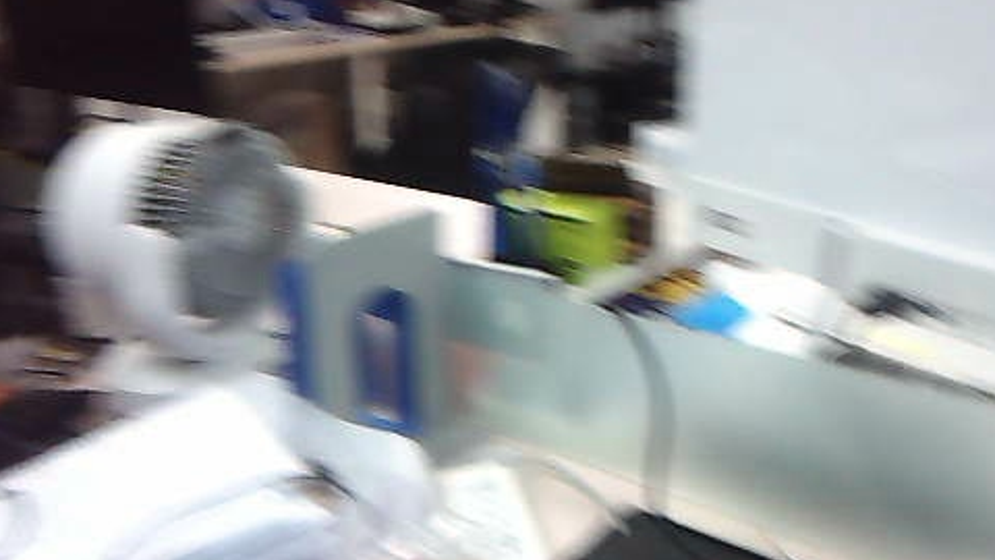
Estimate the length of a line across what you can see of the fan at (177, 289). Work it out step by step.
Actual span ≈ 26.3 cm
Endpoints: (165, 120), (185, 383)
Span in the image = sqrt((185 - 165)^2 + (383 - 120)^2) = 264 px
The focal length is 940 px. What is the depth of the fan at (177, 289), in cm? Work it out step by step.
Distance = focal length * actual span / span in the image = 940 * 26.3 / 264 = 93.6 cm
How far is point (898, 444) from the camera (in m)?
0.689
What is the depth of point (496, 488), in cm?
77.4
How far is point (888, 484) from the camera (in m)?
0.707
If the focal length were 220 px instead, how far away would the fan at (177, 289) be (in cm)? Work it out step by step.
Distance = focal length * actual span / span in the image = 220 * 26.3 / 264 = 21.9 cm
